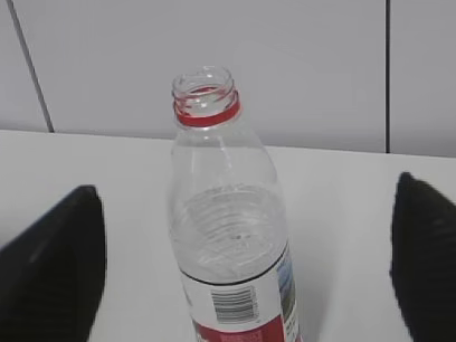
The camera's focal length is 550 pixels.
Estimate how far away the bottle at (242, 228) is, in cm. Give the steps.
Real size ≈ 6.2 cm
Edge pixels: (170, 238), (286, 223)
Size in pixels = sqrt((286 - 170)^2 + (238 - 223)^2) = 117 px
Distance = focal length * real size / size in pixels = 550 * 6.2 / 117 = 29.1 cm
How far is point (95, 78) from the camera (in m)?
0.64
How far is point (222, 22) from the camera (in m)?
0.55
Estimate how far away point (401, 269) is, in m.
0.11
